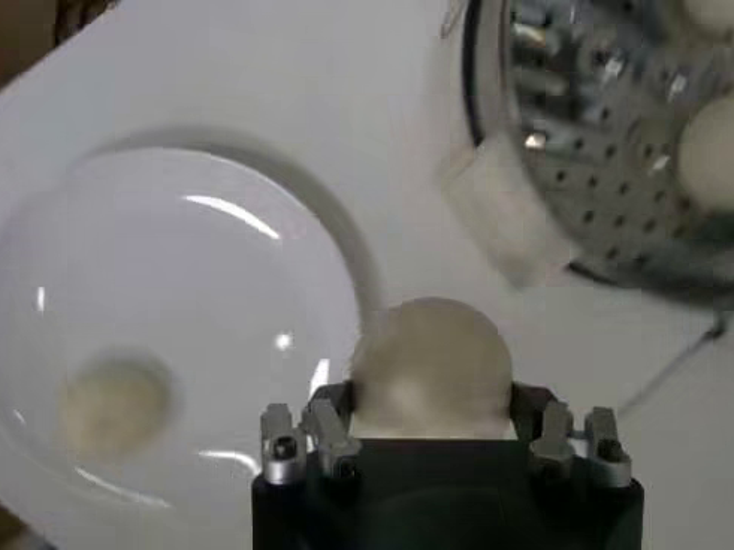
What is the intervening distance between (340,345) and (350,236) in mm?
104

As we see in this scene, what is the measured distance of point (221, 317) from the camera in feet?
1.533

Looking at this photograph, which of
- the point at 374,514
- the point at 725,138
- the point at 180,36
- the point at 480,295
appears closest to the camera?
the point at 374,514

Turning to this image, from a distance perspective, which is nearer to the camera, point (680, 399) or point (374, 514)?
point (374, 514)

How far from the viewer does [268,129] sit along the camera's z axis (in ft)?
1.452

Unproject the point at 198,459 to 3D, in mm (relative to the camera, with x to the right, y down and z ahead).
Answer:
(-164, 181, 491)

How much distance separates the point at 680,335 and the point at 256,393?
46.2 cm

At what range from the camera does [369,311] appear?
48.0 centimetres

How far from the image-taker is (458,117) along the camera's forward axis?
0.455 m

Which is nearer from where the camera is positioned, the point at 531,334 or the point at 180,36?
the point at 180,36

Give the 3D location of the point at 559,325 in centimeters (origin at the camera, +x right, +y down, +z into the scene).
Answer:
(20.4, 5.3, 50.1)

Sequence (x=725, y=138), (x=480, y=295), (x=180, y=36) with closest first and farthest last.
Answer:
(x=725, y=138) → (x=180, y=36) → (x=480, y=295)

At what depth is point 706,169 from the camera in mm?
302

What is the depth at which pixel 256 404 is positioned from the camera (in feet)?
1.594

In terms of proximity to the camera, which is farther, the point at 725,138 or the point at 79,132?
the point at 79,132

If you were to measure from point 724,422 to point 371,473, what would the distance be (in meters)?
0.591

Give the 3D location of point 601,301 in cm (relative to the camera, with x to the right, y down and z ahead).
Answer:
(25.0, 2.8, 50.2)

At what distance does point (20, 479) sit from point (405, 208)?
437 mm

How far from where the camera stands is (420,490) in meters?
0.140

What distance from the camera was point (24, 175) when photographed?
431mm

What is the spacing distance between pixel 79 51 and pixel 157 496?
0.408 m

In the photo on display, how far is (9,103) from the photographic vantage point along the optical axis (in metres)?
0.421

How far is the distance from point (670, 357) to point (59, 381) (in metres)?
0.621
